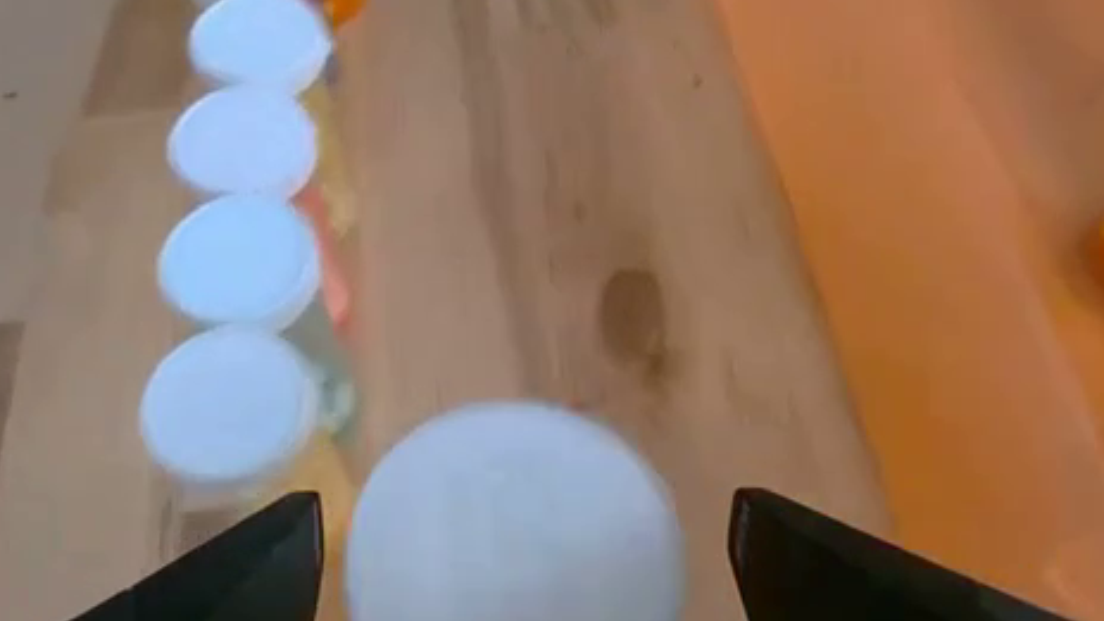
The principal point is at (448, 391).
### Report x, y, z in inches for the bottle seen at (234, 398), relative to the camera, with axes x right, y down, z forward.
(-1.4, 0.1, 4.6)

